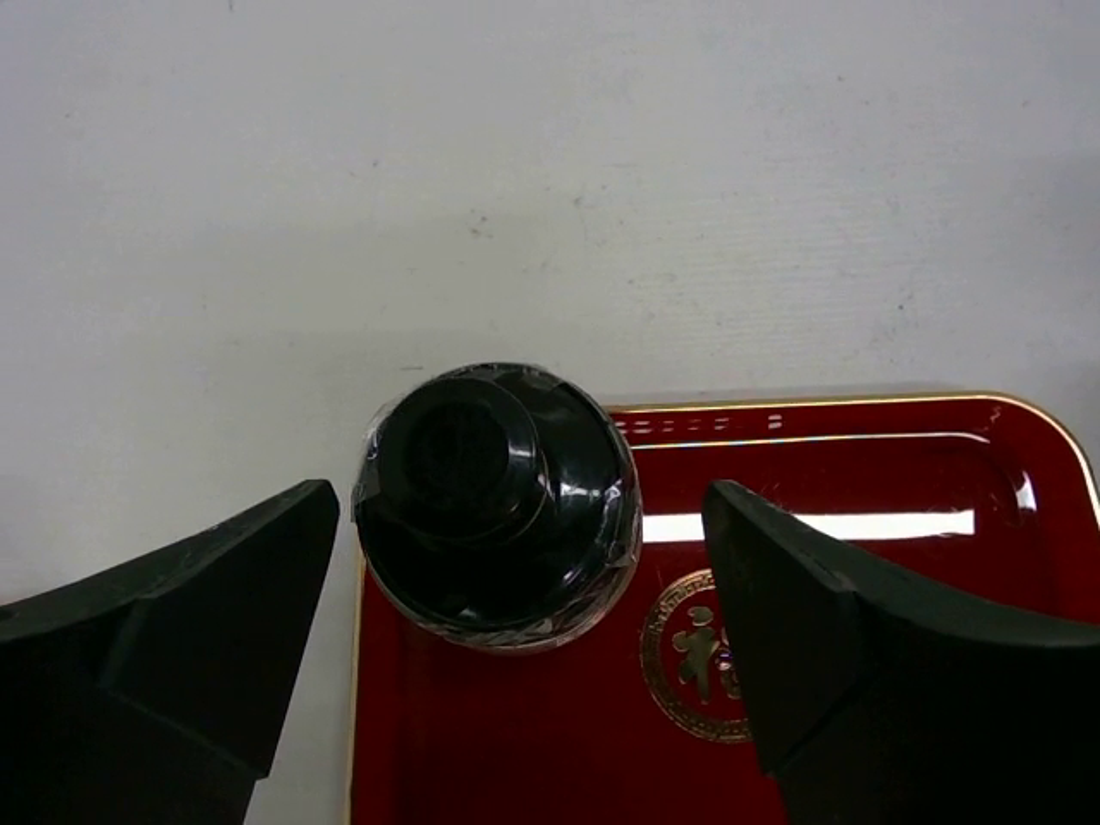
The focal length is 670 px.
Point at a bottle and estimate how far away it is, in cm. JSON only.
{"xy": [499, 499], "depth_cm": 10.1}
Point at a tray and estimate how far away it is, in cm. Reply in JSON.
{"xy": [621, 726], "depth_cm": 21.9}
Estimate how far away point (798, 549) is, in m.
0.100
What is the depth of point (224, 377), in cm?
26.9
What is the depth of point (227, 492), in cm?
25.5
